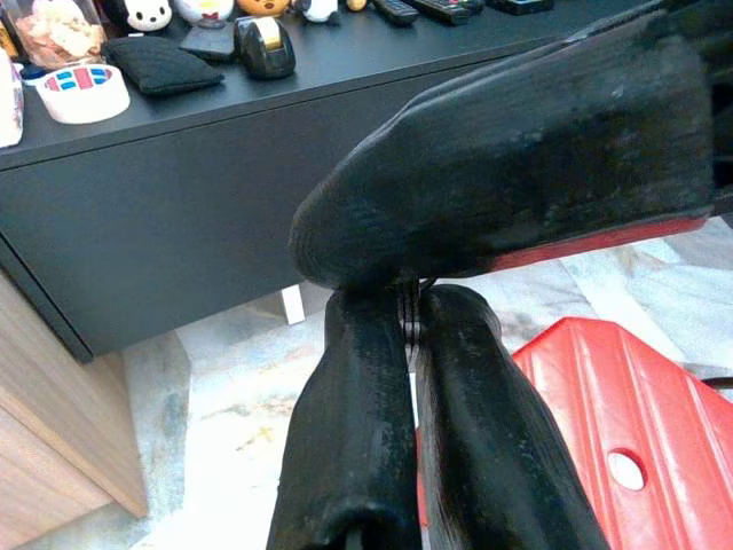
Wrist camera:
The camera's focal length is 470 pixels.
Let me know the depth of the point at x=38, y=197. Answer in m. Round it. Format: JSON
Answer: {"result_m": 0.54}
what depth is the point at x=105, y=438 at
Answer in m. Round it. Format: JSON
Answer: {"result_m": 0.71}
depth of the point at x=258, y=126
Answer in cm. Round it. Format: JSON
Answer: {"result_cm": 62}
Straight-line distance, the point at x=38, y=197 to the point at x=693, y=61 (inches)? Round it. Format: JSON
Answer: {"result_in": 25}
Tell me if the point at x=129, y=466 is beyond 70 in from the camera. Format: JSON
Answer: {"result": false}
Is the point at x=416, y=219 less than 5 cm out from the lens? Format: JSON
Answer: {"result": false}
